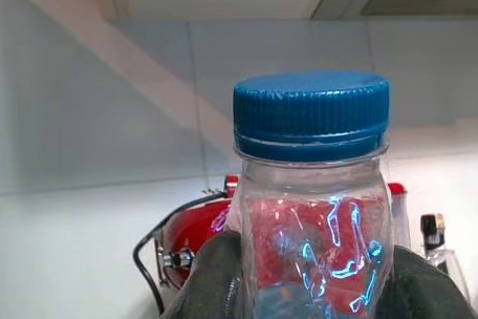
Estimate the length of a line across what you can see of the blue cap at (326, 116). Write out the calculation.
Physical span: about 2.7 cm
Endpoints: (234, 119), (389, 114)
Span in pixels = sqrt((389 - 234)^2 + (119 - 114)^2) = 155 px
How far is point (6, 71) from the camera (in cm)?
52.5
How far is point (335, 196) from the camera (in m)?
0.08
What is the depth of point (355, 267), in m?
0.08
